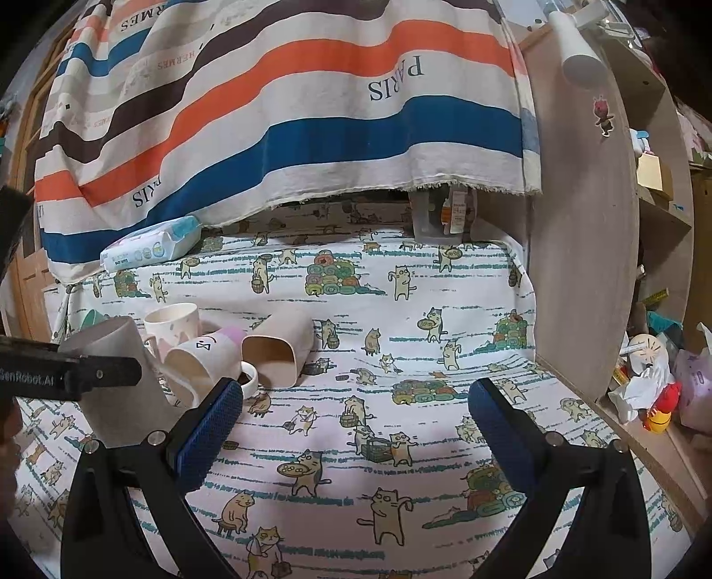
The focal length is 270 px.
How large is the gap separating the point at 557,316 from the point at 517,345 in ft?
0.35

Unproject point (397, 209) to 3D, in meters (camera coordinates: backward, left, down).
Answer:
(-0.505, -0.079, -0.175)

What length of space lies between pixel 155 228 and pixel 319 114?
0.34 metres

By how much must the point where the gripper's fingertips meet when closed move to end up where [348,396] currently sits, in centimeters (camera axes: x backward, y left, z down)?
(-16.1, 1.0, 6.9)

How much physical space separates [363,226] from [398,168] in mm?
146

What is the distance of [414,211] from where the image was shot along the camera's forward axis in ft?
1.21

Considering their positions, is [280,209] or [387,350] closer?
[387,350]

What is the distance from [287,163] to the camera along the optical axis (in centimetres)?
30.7

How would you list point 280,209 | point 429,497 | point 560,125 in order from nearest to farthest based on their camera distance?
point 429,497 → point 560,125 → point 280,209

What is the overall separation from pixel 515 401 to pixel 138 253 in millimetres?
592

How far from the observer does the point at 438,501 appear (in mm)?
155

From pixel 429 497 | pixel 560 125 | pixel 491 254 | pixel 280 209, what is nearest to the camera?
pixel 429 497

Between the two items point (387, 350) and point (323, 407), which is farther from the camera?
point (387, 350)

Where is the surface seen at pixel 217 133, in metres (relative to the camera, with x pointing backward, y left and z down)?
(-0.340, 0.223, -0.269)

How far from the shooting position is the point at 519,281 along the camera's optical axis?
0.37 metres

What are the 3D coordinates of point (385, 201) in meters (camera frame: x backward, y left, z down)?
(-0.507, -0.057, -0.193)

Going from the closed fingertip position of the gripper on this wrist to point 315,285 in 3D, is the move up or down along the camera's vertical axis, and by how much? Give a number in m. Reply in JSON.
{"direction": "up", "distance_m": 0.057}

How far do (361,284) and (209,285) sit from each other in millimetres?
227

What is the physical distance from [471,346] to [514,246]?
17.0 centimetres

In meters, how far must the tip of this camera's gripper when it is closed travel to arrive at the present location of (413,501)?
0.12

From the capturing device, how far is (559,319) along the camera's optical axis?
0.971 feet

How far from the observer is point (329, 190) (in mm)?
336

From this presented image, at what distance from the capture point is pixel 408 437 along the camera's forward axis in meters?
0.23

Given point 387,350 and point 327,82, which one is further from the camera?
point 387,350

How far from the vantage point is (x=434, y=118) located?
261 mm

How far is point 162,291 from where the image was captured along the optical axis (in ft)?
1.21

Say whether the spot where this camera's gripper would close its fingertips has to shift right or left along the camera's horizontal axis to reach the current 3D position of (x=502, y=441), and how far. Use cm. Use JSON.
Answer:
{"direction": "right", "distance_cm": 4.7}
